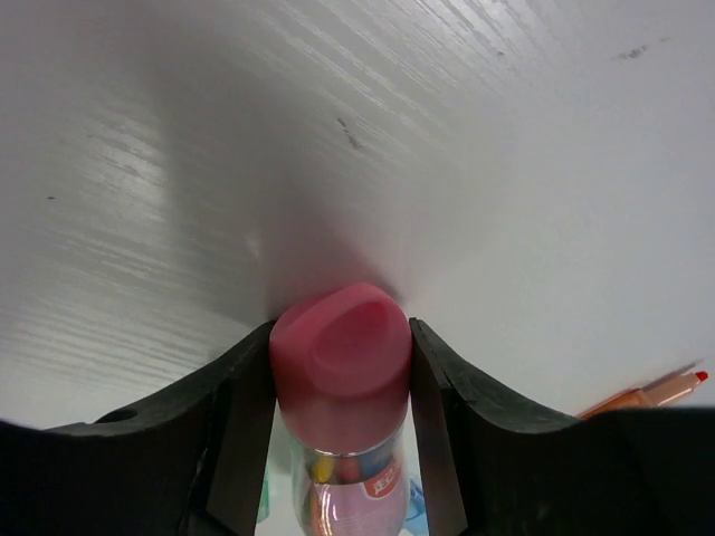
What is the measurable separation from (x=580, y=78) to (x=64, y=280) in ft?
0.513

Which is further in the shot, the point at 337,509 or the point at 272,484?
the point at 272,484

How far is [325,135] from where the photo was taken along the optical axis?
115 millimetres

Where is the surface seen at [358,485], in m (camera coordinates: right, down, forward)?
(-0.001, 0.070, 0.143)

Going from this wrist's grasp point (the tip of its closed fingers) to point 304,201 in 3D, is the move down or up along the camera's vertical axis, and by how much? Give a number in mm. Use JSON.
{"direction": "up", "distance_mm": 39}

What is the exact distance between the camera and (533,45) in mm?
112

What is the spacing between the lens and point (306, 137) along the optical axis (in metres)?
0.114

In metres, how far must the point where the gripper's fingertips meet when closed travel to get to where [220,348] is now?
0.046

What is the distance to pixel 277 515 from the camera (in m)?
0.260

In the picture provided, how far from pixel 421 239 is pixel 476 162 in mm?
30

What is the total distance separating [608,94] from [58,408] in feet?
0.687

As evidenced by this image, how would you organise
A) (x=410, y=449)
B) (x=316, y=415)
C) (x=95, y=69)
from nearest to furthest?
1. (x=95, y=69)
2. (x=316, y=415)
3. (x=410, y=449)

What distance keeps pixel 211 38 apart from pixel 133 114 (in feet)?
0.084

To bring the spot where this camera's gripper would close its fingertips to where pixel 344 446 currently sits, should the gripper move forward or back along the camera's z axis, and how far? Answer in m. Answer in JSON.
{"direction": "back", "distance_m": 0.022}

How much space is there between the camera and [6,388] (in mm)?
146

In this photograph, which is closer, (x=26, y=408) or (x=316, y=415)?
(x=316, y=415)

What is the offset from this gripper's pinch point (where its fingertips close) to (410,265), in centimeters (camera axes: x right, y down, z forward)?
(2.3, -2.1, 0.4)

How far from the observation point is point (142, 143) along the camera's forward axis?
106 mm

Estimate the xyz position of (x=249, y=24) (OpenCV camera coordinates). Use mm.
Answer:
(-24, -53, 95)

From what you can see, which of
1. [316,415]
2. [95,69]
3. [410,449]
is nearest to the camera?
[95,69]

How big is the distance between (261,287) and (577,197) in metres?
0.111

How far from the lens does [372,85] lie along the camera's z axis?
0.359 feet

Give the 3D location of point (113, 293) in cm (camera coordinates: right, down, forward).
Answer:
(-7.4, 0.7, 13.1)

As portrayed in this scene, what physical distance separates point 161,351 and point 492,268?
0.398 ft

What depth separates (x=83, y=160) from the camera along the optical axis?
0.105 meters

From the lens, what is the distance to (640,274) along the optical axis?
0.617 feet

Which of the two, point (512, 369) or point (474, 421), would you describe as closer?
point (474, 421)
